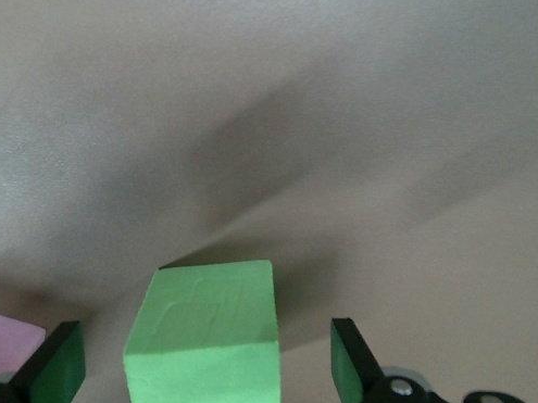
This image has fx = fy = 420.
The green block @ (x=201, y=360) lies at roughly 0.154 metres from the camera.
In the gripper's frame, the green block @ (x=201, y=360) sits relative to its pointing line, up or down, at 0.008 metres down.
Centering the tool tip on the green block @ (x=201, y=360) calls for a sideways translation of 0.002 metres left.
